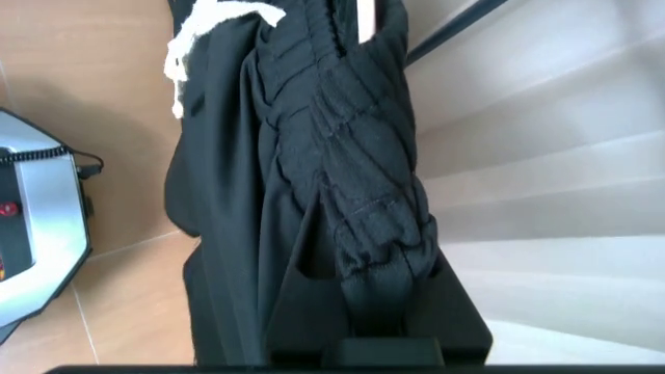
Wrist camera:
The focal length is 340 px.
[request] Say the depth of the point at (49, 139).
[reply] ~0.739 metres
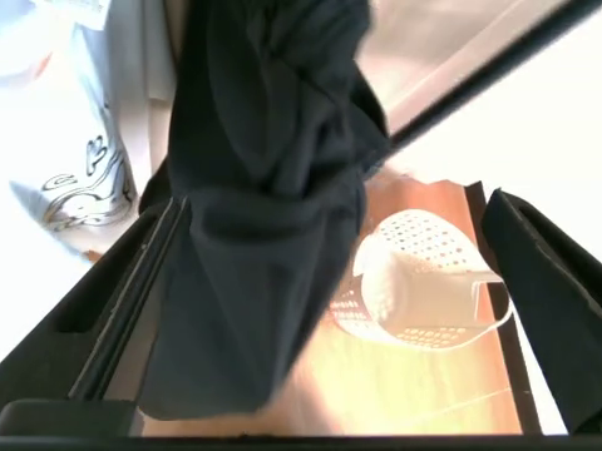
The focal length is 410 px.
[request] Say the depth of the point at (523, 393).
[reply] ~1.457 metres
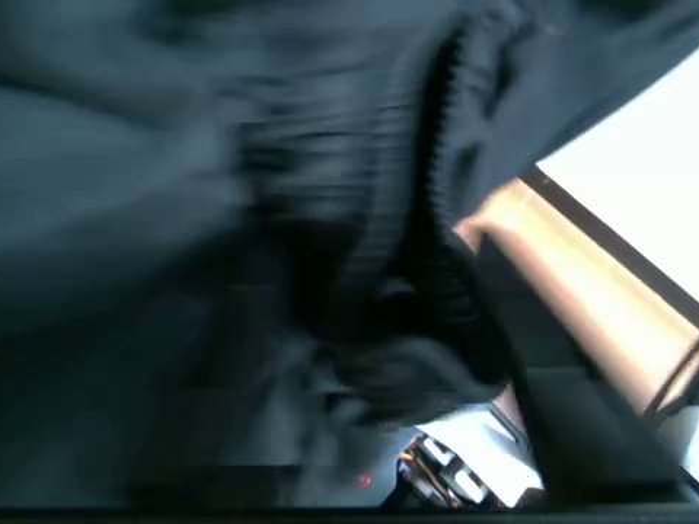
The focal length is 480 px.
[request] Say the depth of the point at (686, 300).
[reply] ~1.350 metres
